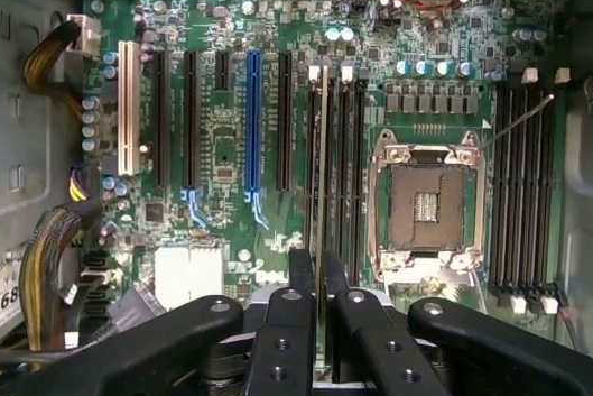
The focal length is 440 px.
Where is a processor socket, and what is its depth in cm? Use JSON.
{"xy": [431, 205], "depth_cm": 29.2}
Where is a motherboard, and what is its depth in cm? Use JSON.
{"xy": [223, 143], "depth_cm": 29.2}
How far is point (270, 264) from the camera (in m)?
0.295
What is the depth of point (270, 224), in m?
0.294
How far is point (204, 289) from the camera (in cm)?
29.2
